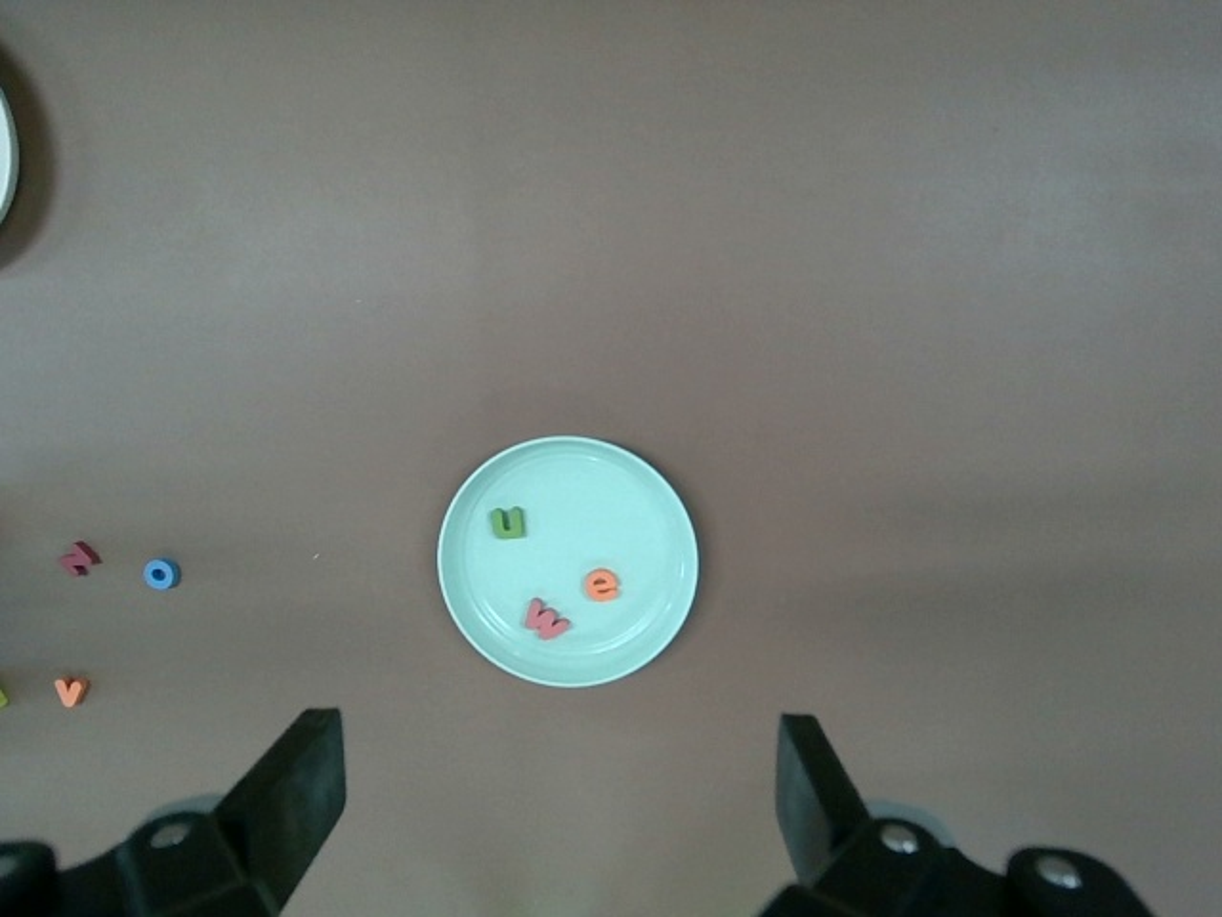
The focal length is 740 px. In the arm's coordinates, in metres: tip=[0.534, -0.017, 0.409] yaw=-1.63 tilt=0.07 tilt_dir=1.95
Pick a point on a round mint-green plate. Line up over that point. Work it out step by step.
Round mint-green plate: at (600, 511)
Where the gripper would land: (627, 465)
Offset right in the picture ≈ -0.022 m
Offset up in the picture ≈ -0.037 m
Picture right, in the arm's axes = (cos(yaw), sin(yaw)) = (cos(-1.63), sin(-1.63)) = (-0.059, -0.998)
Picture up, in the arm's axes = (-sin(yaw), cos(yaw)) = (0.998, -0.059)
Move = offset right * picture right + offset up * picture up = -0.022 * (-0.059, -0.998) + (-0.037) * (0.998, -0.059) = (-0.036, 0.024) m
New position = tip + move = (0.534, -0.017) + (-0.036, 0.024) = (0.498, 0.007) m
Distance to move = sqrt((-0.036)^2 + 0.024^2) = 0.043 m
Lined up to begin with (within 0.02 m)? 0.043 >= 0.02, so no
